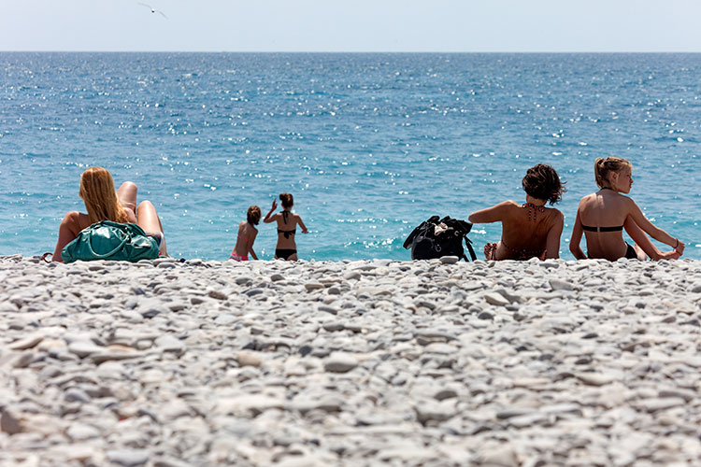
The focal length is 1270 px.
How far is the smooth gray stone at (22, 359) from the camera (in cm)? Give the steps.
Endpoints: (31, 351), (15, 367)
True size ≈ 11.2 cm
Size in pixels = √((31 - 15)² + (367 - 351)²) = 23 px
Depth = focal length × true size / size in pixels = 1270 × 11.2 / 23 = 618.4 cm
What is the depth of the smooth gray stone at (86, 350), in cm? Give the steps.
Endpoints: (68, 349), (105, 349)
True size ≈ 18.5 cm
Size in pixels = 105 - 68 = 37 px
Depth = focal length × true size / size in pixels = 1270 × 18.5 / 37 = 635.0 cm
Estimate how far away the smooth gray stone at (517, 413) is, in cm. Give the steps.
Endpoints: (496, 417), (531, 409)
True size ≈ 15.0 cm
Size in pixels = √((531 - 496)² + (417 - 409)²) = 36 px
Depth = focal length × true size / size in pixels = 1270 × 15.0 / 36 = 529.2 cm
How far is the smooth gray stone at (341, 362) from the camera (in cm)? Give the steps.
Endpoints: (323, 362), (358, 362)
True size ≈ 16.9 cm
Size in pixels = 358 - 323 = 35 px
Depth = focal length × true size / size in pixels = 1270 × 16.9 / 35 = 613.2 cm
